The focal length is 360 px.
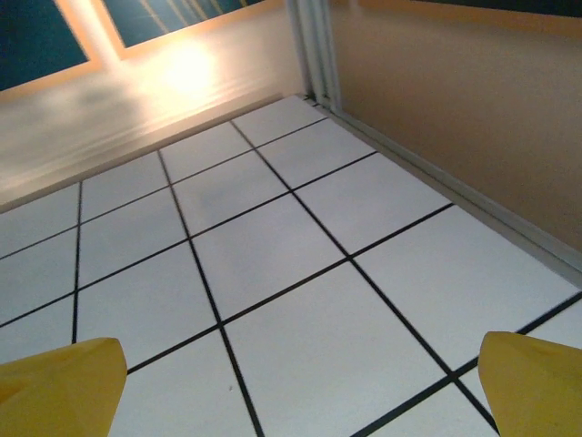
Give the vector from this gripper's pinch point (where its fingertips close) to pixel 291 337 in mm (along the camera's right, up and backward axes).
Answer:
(-2, -36, -128)

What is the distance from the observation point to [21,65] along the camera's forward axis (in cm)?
39.0

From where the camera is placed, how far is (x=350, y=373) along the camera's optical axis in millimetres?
197

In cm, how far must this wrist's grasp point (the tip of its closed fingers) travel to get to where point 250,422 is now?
12.1

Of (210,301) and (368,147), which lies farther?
(368,147)

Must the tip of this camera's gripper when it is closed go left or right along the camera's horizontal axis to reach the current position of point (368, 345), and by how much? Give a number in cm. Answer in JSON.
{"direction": "right", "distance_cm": 4.3}

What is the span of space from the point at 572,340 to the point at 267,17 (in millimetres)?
467

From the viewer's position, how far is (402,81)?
1.231 ft

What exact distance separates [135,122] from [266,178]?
22.5cm

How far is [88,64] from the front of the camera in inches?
16.27

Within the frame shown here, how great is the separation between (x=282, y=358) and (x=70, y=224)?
28.9cm

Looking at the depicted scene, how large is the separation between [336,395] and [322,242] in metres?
0.115

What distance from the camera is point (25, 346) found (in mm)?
261

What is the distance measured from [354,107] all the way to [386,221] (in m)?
0.264

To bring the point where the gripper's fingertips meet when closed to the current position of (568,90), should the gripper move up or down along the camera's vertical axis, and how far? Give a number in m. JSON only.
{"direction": "up", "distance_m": 0.119}

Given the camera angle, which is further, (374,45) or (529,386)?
(374,45)

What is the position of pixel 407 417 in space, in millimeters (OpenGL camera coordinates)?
(57, -95, -174)

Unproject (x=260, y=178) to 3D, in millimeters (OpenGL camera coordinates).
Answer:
(-30, 43, -361)

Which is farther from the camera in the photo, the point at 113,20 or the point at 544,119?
the point at 113,20

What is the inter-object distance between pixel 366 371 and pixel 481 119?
0.229 metres

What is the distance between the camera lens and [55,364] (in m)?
0.076

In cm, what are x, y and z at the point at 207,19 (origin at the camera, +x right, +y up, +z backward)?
(-10.2, 25.0, -44.0)

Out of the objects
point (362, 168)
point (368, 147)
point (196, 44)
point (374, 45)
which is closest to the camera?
point (362, 168)

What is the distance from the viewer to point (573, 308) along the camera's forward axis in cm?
19.7

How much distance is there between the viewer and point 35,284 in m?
0.312

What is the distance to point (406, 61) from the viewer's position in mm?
358

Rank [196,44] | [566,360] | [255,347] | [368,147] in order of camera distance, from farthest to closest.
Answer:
1. [196,44]
2. [368,147]
3. [255,347]
4. [566,360]
